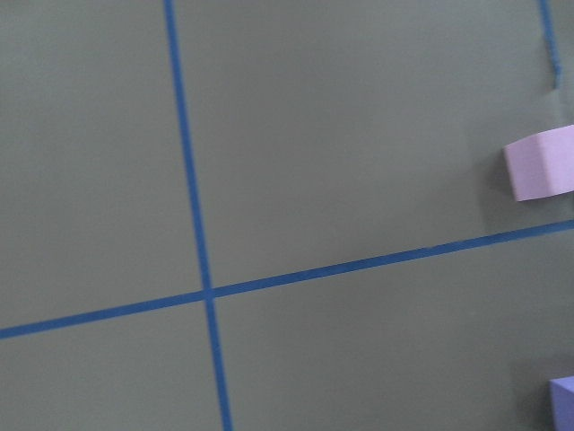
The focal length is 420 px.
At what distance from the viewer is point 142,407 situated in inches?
16.24

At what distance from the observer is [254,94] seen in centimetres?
42.1

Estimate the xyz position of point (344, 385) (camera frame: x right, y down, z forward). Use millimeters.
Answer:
(57, 167, 413)

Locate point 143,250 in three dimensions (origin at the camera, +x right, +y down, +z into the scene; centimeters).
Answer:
(-14.4, 3.4, 41.7)

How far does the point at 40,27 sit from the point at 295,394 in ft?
1.487

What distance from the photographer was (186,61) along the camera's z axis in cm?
42.2

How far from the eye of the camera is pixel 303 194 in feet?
1.374

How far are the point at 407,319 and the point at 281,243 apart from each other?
0.481 feet

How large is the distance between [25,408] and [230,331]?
8.60 inches

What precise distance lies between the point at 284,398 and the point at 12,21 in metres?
0.473

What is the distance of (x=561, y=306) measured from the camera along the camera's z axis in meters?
0.415

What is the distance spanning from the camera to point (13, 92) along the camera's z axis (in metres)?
0.423

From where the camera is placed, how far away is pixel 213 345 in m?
0.414

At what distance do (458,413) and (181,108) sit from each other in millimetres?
412

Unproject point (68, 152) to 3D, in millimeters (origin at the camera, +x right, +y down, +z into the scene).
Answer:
(-221, -66, 421)

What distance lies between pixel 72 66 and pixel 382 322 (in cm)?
40.6

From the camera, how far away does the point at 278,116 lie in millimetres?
421

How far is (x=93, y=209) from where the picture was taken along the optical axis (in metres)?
0.419
